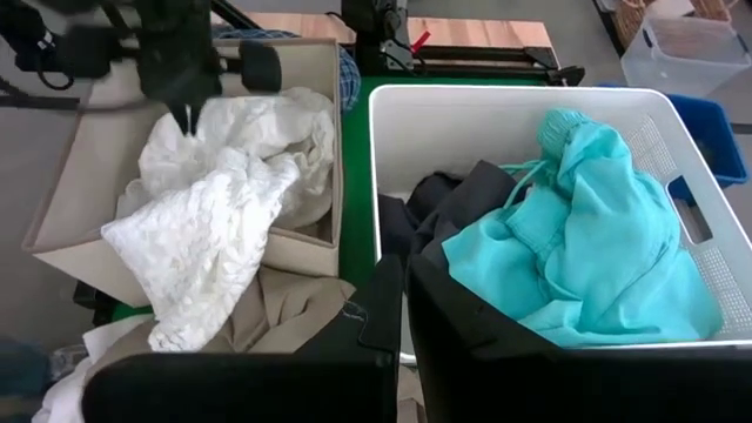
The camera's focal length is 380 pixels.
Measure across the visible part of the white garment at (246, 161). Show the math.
Physical size ≈ 28.4 cm
Endpoints: (139, 279), (311, 91)
Apparent size = √((311 - 139)² + (279 - 91)²) = 255 px
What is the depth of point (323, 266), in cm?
39.4
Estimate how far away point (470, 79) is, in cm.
74.8
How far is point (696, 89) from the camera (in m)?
1.957
